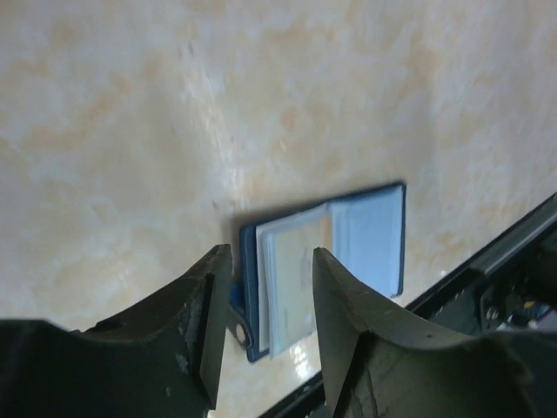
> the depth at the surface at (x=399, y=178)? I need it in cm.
Roughly 30.9 centimeters
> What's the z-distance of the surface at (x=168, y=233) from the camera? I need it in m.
Roughly 0.218 meters
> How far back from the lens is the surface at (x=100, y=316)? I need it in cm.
Roughly 20.9 centimeters
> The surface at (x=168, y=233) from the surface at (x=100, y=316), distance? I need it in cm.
Roughly 5.9 centimeters
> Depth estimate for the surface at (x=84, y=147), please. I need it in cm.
Roughly 18.4 centimeters
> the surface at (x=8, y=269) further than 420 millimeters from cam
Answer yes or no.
No
